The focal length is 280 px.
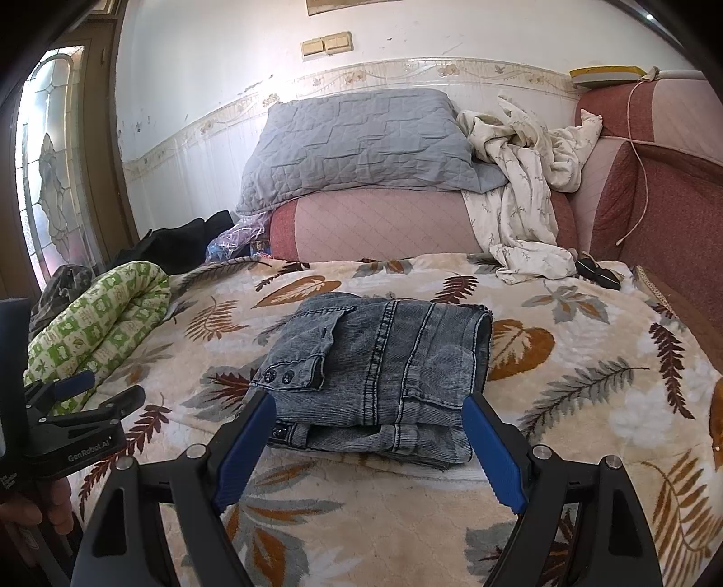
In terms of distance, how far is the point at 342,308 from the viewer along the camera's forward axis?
1.014 ft

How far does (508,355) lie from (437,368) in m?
0.122

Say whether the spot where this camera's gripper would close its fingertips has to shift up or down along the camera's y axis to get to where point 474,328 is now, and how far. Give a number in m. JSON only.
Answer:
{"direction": "up", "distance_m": 0.025}

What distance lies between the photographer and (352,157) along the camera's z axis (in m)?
0.542

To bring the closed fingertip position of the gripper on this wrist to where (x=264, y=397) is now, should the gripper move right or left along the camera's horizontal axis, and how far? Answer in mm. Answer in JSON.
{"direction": "left", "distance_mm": 43}

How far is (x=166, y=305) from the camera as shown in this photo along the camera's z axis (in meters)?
0.525

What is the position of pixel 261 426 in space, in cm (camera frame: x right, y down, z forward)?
(-4.0, 4.1, 9.5)

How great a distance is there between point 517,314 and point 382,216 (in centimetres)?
36.4

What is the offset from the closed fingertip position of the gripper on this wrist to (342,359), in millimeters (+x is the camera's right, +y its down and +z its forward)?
(-22, 0, 119)

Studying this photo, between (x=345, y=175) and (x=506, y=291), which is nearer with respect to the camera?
(x=506, y=291)

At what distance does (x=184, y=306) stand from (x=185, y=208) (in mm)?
723

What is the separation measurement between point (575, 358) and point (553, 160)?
539 millimetres

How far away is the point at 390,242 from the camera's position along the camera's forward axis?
605 mm

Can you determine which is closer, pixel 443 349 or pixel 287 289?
pixel 443 349

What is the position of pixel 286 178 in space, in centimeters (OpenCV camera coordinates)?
(-19.3, -34.1, 59.3)

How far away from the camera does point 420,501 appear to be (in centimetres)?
18.0

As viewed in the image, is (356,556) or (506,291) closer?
(356,556)

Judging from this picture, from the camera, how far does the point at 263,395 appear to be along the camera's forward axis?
0.105 meters

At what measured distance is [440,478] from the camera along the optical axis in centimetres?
19.4

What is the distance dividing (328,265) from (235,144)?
674mm

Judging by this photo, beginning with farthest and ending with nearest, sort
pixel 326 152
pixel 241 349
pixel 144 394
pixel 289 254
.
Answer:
1. pixel 289 254
2. pixel 326 152
3. pixel 241 349
4. pixel 144 394

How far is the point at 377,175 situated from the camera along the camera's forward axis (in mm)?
562

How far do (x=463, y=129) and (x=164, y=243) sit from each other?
0.880m

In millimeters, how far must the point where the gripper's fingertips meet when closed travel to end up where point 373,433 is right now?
91

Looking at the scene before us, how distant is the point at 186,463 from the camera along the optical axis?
0.061 m

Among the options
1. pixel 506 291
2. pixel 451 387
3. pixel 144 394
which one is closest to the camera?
pixel 144 394

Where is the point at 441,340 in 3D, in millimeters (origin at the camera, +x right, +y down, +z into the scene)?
(80, 24, 286)
